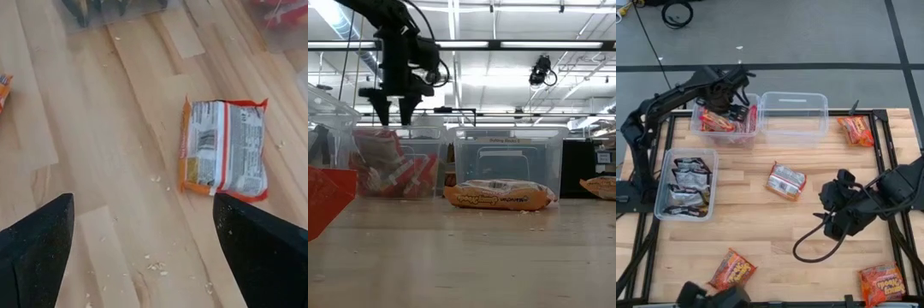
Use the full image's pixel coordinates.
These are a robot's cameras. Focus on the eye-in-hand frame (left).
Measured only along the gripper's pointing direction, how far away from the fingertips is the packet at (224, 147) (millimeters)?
~244 mm
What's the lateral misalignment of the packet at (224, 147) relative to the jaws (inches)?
right: 4.8 in
